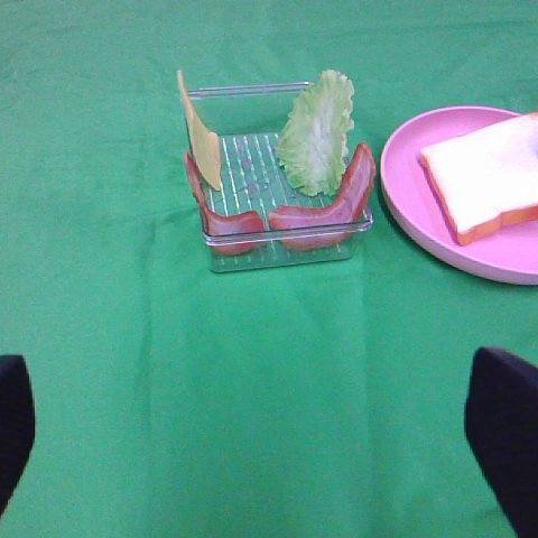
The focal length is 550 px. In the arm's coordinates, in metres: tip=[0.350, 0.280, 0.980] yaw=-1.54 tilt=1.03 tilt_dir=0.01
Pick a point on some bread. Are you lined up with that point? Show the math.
Bread: at (503, 174)
Going straight down, the gripper lands: below the image
Offset right in the image ~ 0.241 m
Offset up in the image ~ 0.307 m
Image right, in the arm's axes = (cos(yaw), sin(yaw)) = (cos(-1.54), sin(-1.54)) = (0.031, -1.000)
Image up, in the arm's axes = (-sin(yaw), cos(yaw)) = (1.000, 0.031)
Move = offset right * image right + offset up * image up = 0.241 * (0.031, -1.000) + 0.307 * (1.000, 0.031) = (0.314, -0.231) m
New position = tip + move = (0.350, 0.280) + (0.314, -0.231) = (0.664, 0.049) m
Distance to move = sqrt(0.314**2 + (-0.231)**2) = 0.390 m
Lined up (within 0.02 m)? 0.390 >= 0.02, so no
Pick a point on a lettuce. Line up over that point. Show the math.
Lettuce: at (312, 150)
Going straight down, the gripper lands: below the image
Offset right in the image ~ 0.070 m
Offset up in the image ~ 0.324 m
Image right, in the arm's axes = (cos(yaw), sin(yaw)) = (cos(-1.54), sin(-1.54)) = (0.031, -1.000)
Image up, in the arm's axes = (-sin(yaw), cos(yaw)) = (1.000, 0.031)
Move = offset right * image right + offset up * image up = 0.070 * (0.031, -1.000) + 0.324 * (1.000, 0.031) = (0.326, -0.060) m
New position = tip + move = (0.350, 0.280) + (0.326, -0.060) = (0.676, 0.220) m
Distance to move = sqrt(0.326**2 + (-0.060)**2) = 0.331 m
Lined up before moving (within 0.02 m)? 0.331 >= 0.02, so no
